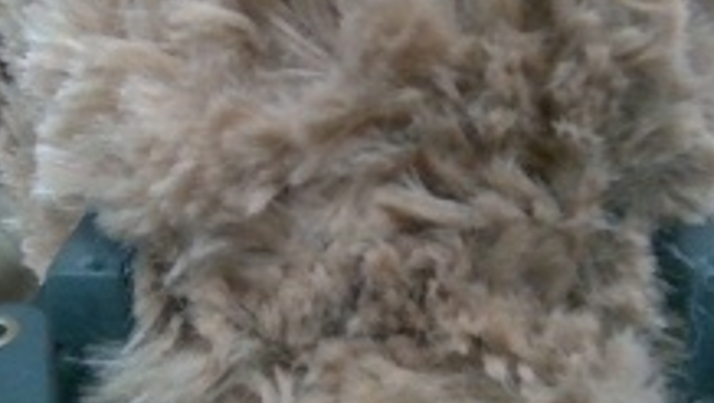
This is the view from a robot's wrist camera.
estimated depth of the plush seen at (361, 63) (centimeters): 7
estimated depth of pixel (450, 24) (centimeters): 7
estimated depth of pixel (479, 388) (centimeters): 7
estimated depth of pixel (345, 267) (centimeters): 7
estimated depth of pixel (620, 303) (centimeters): 7
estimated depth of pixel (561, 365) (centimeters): 7
